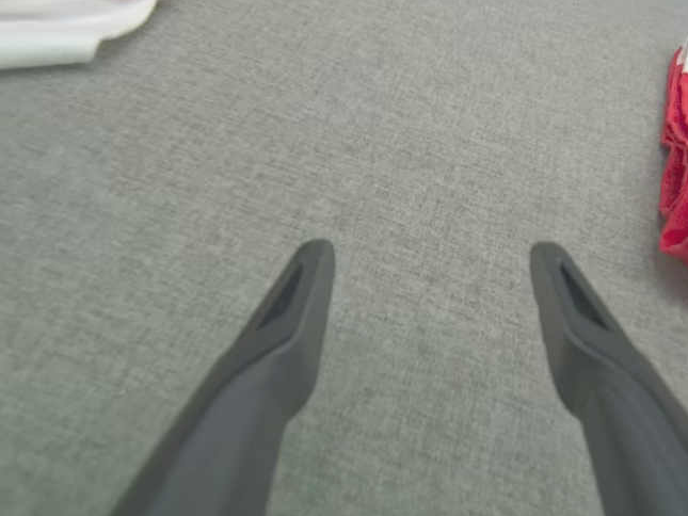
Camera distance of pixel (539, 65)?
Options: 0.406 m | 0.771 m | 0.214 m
0.214 m
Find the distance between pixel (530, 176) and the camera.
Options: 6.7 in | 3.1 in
6.7 in
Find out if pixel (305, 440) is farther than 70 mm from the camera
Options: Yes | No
Yes
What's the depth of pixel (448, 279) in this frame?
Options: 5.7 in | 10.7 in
5.7 in
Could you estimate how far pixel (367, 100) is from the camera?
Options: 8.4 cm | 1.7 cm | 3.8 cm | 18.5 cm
18.5 cm
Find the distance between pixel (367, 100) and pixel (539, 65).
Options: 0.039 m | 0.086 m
0.086 m
